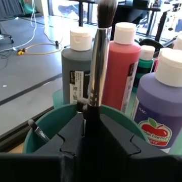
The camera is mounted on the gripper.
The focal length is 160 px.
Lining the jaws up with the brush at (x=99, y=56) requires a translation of 2 millimeters right and 45 millimeters up.
